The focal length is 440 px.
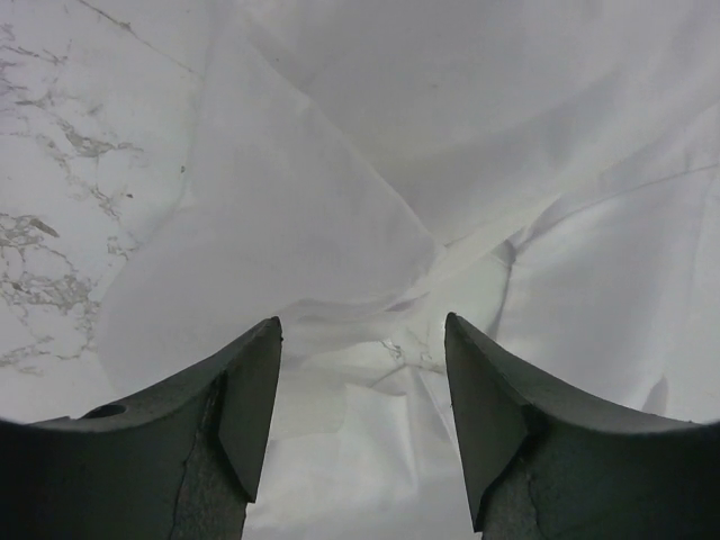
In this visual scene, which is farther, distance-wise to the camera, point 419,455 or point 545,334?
point 419,455

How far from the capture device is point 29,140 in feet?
0.879

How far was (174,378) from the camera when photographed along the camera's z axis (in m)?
0.091

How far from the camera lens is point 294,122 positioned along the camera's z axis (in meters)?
0.254

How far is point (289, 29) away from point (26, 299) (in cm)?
24.7

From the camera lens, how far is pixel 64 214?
27.8cm

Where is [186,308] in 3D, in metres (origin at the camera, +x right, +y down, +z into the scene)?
(-0.117, 0.024, 0.286)

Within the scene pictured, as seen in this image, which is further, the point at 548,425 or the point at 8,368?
the point at 8,368

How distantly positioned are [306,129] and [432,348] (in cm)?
15.3

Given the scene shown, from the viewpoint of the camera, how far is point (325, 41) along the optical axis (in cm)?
24.2

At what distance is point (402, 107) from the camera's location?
24.6cm

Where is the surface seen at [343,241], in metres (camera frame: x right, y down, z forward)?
(-0.013, -0.018, 0.261)

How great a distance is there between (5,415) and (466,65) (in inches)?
15.42

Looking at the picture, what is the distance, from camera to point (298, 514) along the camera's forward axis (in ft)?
1.044

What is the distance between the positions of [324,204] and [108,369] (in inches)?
7.54

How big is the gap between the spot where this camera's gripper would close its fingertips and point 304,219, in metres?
0.131

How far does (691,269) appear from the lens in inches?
10.10

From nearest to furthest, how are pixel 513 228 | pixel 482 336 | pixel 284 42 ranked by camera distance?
pixel 482 336 → pixel 513 228 → pixel 284 42

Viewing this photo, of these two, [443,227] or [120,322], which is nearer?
[443,227]

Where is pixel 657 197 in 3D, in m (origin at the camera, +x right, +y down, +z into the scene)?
(0.166, -0.042, 0.248)

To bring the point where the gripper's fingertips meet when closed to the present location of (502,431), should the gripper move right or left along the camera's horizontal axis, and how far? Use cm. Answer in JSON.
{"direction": "right", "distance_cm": 2.8}

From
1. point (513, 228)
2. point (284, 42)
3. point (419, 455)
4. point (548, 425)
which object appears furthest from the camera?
point (419, 455)

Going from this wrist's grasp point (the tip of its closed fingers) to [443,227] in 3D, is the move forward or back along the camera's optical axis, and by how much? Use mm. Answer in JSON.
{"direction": "forward", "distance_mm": 72}

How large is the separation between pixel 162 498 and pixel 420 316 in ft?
0.733

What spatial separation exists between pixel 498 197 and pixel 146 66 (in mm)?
212

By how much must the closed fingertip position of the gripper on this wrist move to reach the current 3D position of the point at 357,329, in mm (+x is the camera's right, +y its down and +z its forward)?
(-4, 17, 128)

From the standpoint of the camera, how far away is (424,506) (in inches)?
12.15
